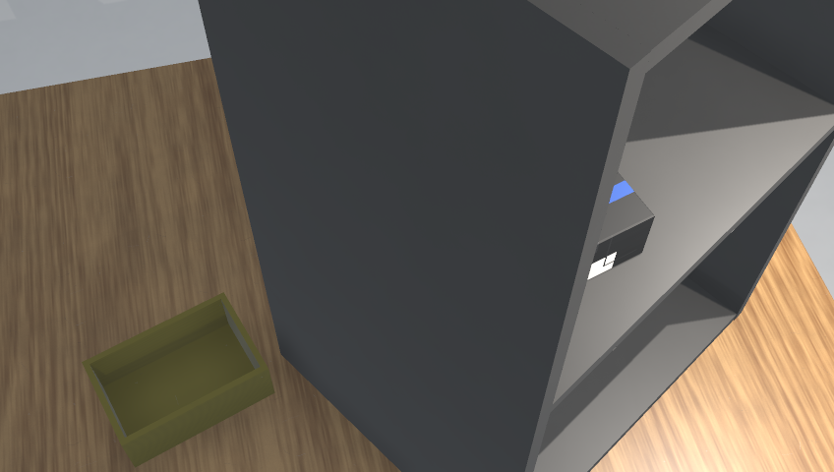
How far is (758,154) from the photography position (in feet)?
1.939

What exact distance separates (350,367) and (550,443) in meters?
0.174

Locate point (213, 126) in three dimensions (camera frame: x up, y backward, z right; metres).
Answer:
(0.102, -0.937, -0.189)

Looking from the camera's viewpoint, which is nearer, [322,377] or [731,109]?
[731,109]

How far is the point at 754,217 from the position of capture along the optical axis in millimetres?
730

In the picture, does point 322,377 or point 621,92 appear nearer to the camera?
point 621,92

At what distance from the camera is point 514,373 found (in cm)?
48.4

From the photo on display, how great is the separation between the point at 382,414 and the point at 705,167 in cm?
27.5

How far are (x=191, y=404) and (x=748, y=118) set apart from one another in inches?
17.01

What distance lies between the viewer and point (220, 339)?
2.657ft

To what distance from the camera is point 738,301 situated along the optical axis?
2.643 ft

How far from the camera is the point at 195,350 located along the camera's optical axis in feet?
2.639

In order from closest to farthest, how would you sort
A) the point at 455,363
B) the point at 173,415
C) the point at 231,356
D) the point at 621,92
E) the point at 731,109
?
1. the point at 621,92
2. the point at 455,363
3. the point at 731,109
4. the point at 173,415
5. the point at 231,356

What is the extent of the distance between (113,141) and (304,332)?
0.328m

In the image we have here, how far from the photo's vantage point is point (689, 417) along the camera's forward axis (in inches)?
30.63

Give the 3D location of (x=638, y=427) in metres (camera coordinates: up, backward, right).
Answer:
(-0.147, -0.773, 0.170)

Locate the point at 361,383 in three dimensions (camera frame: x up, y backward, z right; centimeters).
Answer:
(-10.0, -68.7, -3.8)

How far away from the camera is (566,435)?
29.87 inches

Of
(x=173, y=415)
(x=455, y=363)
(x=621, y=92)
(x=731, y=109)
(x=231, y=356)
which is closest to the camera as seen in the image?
(x=621, y=92)

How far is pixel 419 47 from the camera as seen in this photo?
36.8 centimetres

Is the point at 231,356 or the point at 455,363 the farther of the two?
the point at 231,356

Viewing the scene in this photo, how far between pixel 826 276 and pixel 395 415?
4.695 feet

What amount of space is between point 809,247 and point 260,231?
152.1 centimetres
